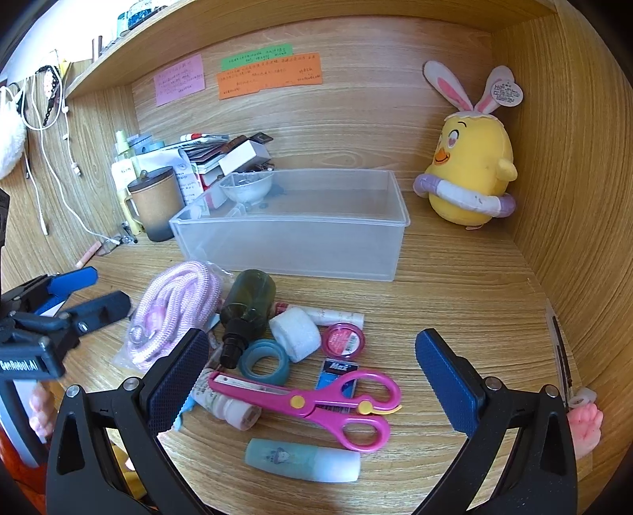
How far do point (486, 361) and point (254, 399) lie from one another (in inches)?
7.32

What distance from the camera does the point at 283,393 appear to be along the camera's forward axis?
0.14m

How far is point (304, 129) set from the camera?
405 millimetres

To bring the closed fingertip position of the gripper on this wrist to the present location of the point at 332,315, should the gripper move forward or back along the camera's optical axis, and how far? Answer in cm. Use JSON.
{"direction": "forward", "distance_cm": 7.8}

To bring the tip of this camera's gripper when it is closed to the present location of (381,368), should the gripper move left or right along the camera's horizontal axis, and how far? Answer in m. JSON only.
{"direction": "right", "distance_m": 0.053}

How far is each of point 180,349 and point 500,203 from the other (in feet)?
1.10

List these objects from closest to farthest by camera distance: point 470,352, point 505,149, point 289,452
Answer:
point 289,452, point 470,352, point 505,149

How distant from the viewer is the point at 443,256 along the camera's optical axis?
0.28 m

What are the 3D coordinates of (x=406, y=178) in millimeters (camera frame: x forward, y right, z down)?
(420, 179, -159)

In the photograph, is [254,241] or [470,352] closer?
[470,352]

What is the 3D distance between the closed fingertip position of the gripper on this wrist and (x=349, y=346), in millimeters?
65

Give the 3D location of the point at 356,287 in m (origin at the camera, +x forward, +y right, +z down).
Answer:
(0.249, 0.046, 0.025)

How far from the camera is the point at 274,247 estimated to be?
249 millimetres

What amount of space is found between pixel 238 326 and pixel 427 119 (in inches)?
16.89

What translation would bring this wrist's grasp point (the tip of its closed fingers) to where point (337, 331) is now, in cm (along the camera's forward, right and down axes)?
(6.3, 1.9, 1.9)

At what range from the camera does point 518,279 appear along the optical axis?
0.729 ft

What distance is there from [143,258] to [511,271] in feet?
1.78

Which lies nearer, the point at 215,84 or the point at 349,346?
the point at 349,346

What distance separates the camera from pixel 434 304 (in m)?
0.22

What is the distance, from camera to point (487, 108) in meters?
0.23

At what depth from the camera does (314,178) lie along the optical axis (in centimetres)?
34.7

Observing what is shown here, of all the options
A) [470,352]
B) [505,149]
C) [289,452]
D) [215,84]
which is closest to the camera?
[289,452]

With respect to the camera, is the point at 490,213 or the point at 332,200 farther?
the point at 332,200

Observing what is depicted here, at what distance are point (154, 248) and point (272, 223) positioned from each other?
26.7cm

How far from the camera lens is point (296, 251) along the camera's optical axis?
0.25 meters

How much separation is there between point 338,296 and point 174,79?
0.55 meters

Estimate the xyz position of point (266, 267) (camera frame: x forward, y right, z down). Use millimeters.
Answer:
(271, -52, 5)
